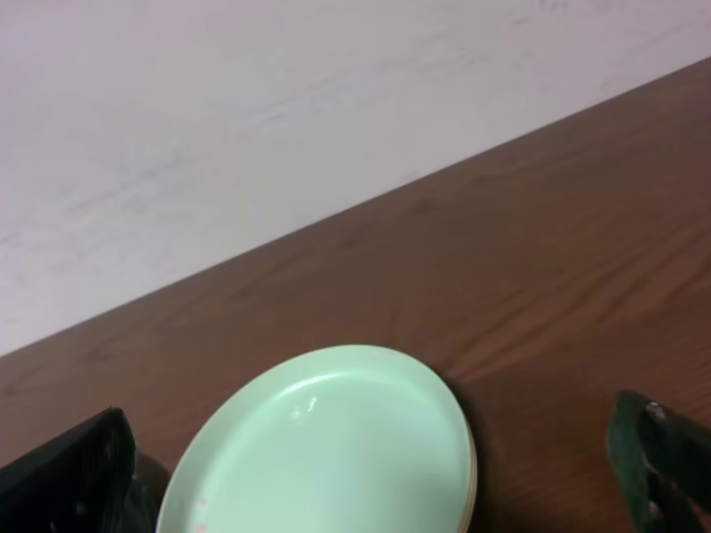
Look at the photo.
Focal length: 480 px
1. What forward advance puts the fingertips level with the small pale mint round plate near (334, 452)? [millimetres] Roughly is fine.
154mm
2. Give the vertical distance between the gripper's pointing direction and the small pale mint round plate in the hand-mounted camera view. [millimetres] Roughly is fine.
162mm down
3. Which side of the fingers is the small pale mint round plate on, and how far over? [millimetres] Roughly is fine.
16mm left
